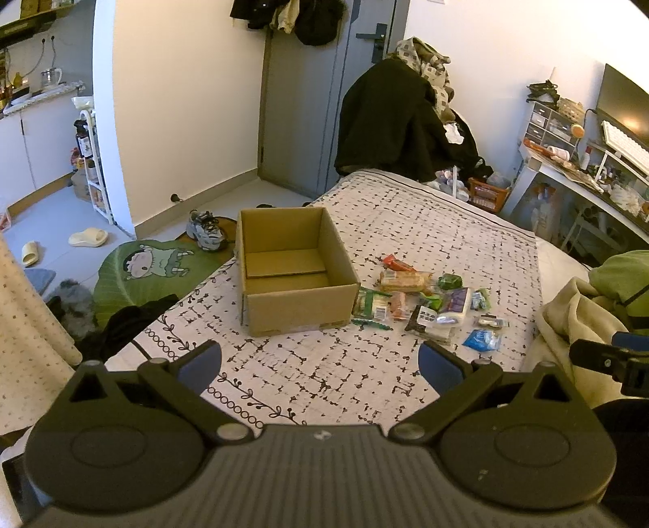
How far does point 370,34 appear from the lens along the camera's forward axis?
1035 mm

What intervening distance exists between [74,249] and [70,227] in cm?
24.2

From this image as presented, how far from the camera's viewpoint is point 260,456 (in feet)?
0.166

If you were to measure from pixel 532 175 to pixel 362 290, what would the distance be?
0.658m

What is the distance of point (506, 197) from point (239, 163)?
1.381 meters

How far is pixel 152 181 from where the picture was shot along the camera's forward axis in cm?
116.7

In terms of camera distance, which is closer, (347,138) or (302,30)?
(347,138)

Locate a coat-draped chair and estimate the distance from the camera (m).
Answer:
[398, 122], 0.774 m

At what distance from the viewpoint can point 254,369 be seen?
375 mm

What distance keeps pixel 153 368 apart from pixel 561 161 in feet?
3.421

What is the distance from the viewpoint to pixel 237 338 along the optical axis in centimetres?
41.0

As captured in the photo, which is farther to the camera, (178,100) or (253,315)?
(178,100)

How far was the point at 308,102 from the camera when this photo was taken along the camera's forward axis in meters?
1.390

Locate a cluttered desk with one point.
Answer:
[588, 171]

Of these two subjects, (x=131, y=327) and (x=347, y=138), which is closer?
(x=131, y=327)

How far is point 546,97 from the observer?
2.435 ft

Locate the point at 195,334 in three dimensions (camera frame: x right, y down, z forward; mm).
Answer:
(-178, 89, 394)

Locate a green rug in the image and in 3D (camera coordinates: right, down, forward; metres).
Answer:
[142, 268], at (-0.724, -0.009, 1.070)

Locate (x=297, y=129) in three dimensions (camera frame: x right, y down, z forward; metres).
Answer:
(-0.133, -0.765, 1.514)

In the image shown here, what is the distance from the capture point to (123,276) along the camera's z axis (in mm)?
1020
